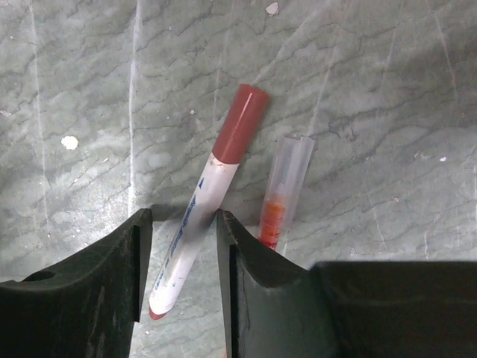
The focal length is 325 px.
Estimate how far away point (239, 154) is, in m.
0.134
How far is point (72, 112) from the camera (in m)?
0.136
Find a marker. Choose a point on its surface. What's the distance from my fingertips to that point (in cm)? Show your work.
Where the fingertips would meet: at (184, 218), depth: about 14.9 cm
Marker: at (208, 190), depth: about 14.0 cm
Forward = object depth - fingertip depth = 14.0 - 14.9 = -0.9 cm
Right of the fingertips: about 1.1 cm
Down from the fingertips: about -1.3 cm
Distance = sqrt(forward^2 + right^2 + down^2) = sqrt((-0.9)^2 + 1.1^2 + (-1.3)^2) = 1.9 cm
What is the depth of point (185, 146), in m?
0.139
